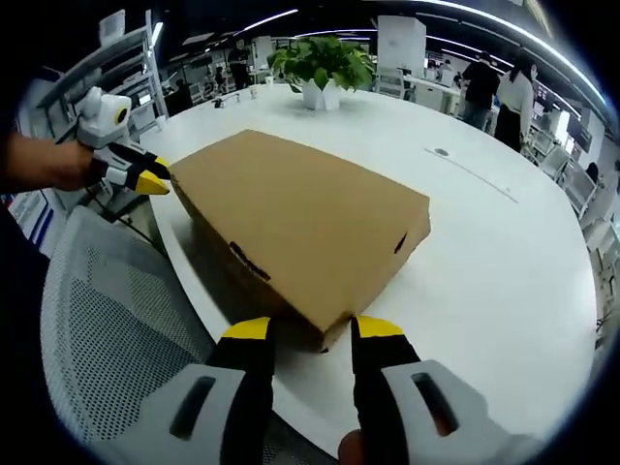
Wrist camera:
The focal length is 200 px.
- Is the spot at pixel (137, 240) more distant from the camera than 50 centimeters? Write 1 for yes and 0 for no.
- 0
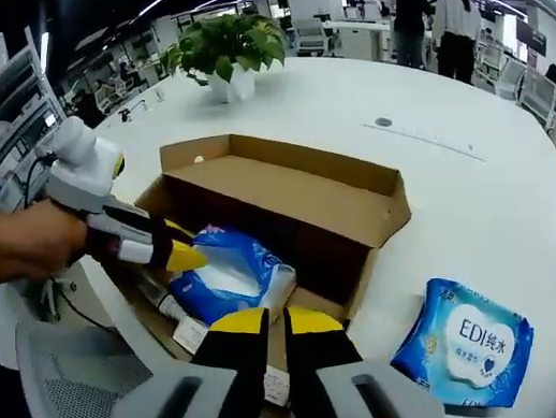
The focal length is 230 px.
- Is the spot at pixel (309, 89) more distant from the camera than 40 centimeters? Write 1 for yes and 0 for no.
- 1
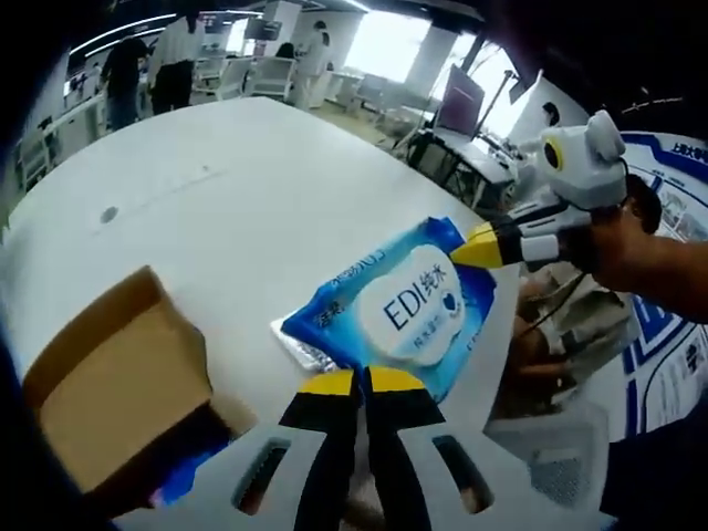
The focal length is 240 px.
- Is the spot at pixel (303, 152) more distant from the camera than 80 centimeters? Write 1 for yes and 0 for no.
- 0
